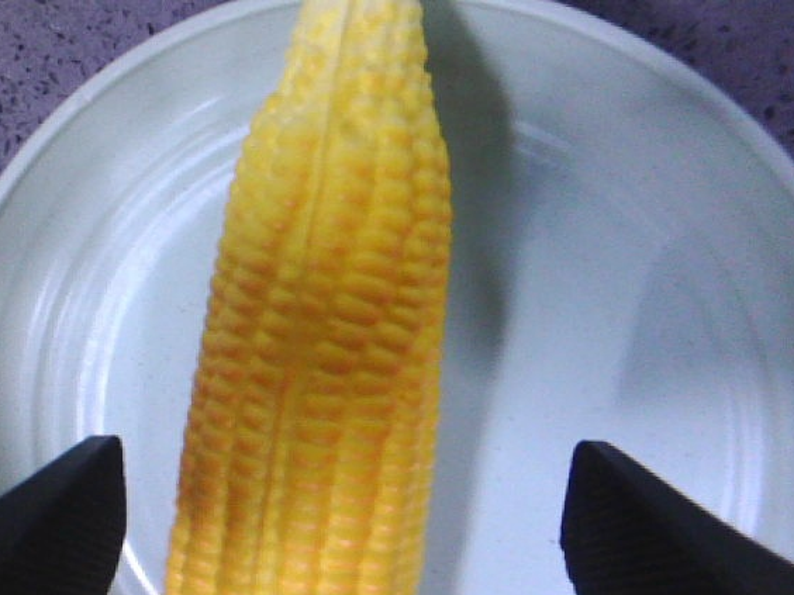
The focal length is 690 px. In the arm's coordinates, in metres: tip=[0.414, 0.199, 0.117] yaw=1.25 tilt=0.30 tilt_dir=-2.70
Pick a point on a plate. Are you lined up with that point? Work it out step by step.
Plate: pixel (625, 303)
Where the gripper would land: (354, 487)
Gap right in the image: about 0.049 m
Gap up in the image: about 0.030 m
Image right, in the arm's axes = (cos(yaw), sin(yaw)) = (cos(1.25), sin(1.25)) = (0.315, 0.949)
Image up, in the arm's axes = (-sin(yaw), cos(yaw)) = (-0.949, 0.315)
Move = gap right * image right + gap up * image up = 0.049 * (0.315, 0.949) + 0.030 * (-0.949, 0.315) = (-0.013, 0.056) m
Goal = tip + move = (0.414, 0.199) + (-0.013, 0.056) = (0.401, 0.255) m
Length of the move = sqrt((-0.013)^2 + 0.056^2) = 0.057 m
Lined up (within 0.02 m)? 0.057 >= 0.02, so no
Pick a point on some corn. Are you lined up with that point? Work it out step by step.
Corn: pixel (306, 463)
Where the gripper would land: (354, 487)
Gap right in the image: about -0.007 m
Gap up in the image: about 0.006 m
Image right, in the arm's axes = (cos(yaw), sin(yaw)) = (cos(1.25), sin(1.25)) = (0.315, 0.949)
Image up, in the arm's axes = (-sin(yaw), cos(yaw)) = (-0.949, 0.315)
Move = gap right * image right + gap up * image up = -0.007 * (0.315, 0.949) + 0.006 * (-0.949, 0.315) = (-0.008, -0.005) m
Goal = tip + move = (0.414, 0.199) + (-0.008, -0.005) = (0.406, 0.194) m
Length of the move = sqrt((-0.008)^2 + (-0.005)^2) = 0.009 m
Lined up (within 0.02 m)? 0.009 < 0.02, so yes
